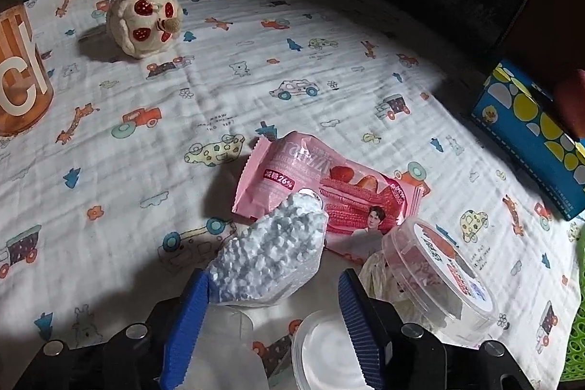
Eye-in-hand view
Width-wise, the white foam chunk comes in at 3.5 centimetres.
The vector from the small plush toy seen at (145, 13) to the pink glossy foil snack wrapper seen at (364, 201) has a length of 26.6 centimetres.
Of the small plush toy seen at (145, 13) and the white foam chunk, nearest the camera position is the white foam chunk.
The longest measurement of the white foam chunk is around 5.9 centimetres.
